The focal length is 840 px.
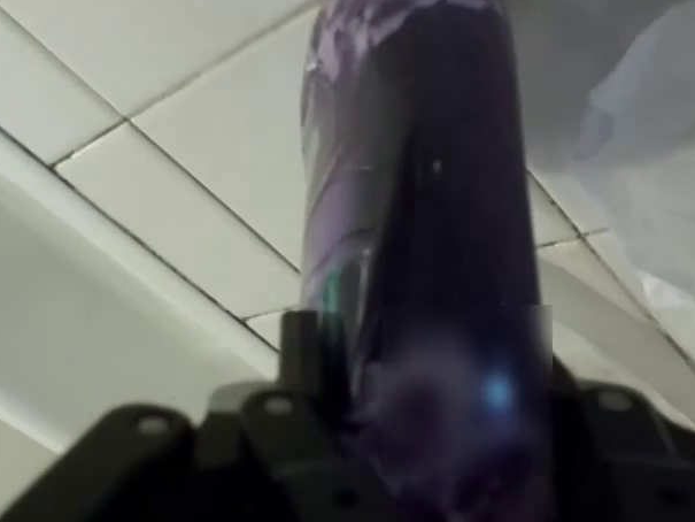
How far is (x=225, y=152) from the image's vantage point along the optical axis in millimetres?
296

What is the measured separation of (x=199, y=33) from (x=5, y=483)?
35.95 inches

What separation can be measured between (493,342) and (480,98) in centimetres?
5.1

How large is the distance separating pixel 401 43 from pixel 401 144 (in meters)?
0.026

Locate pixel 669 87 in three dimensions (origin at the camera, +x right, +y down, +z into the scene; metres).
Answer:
(0.078, -0.043, 0.218)

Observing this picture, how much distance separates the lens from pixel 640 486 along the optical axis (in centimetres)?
10.3

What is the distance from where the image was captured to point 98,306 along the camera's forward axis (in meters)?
0.754

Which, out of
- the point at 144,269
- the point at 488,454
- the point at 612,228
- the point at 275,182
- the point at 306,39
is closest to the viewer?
the point at 488,454

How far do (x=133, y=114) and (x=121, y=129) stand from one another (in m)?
0.012

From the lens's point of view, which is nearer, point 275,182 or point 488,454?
point 488,454

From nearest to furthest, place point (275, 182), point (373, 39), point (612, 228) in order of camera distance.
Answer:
point (373, 39) → point (612, 228) → point (275, 182)

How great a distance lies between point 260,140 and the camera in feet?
0.939

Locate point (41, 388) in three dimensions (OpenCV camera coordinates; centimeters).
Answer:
(-27.1, 11.3, 72.3)

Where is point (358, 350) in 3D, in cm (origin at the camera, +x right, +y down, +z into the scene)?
(0.2, 1.5, 14.2)

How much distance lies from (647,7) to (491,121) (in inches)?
2.82

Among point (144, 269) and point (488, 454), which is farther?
point (144, 269)

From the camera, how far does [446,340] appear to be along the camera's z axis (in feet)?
0.450

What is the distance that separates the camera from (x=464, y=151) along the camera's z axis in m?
0.157

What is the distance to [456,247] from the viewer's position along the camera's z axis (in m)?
0.146

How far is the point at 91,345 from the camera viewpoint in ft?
2.480

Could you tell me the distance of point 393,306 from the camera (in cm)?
14.2

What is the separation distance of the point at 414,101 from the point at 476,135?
0.045 ft

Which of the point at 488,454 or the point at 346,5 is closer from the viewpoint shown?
the point at 488,454
